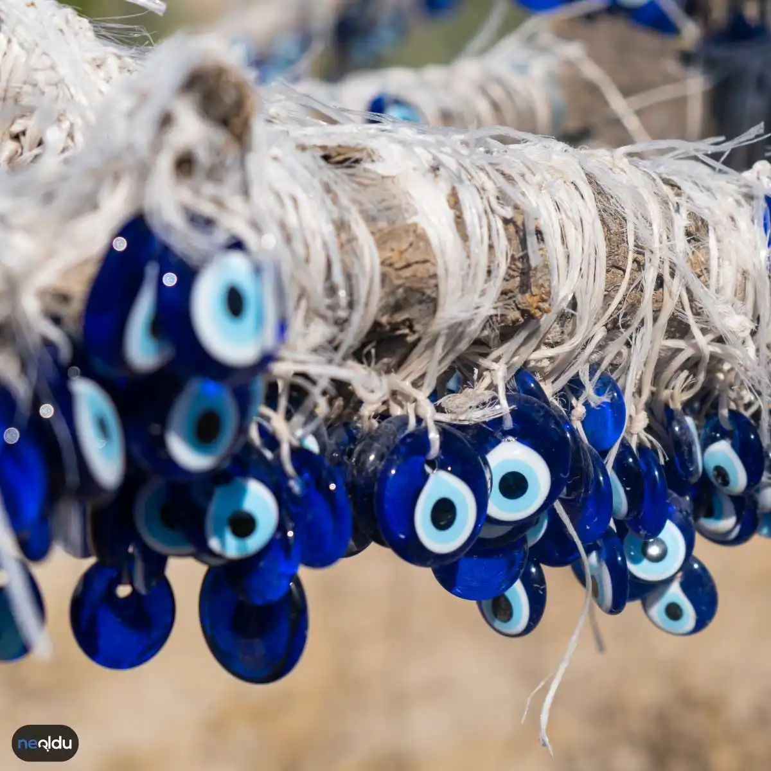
From the viewpoint of this photo, the blue glass bead at <126, 308> is 35.7 cm away.
Relative to the camera, the spot at pixel <157, 164> sits at a depth of 35.1 cm.
The camera sees the spot at pixel <676, 226> at a depth of 48.7 cm.
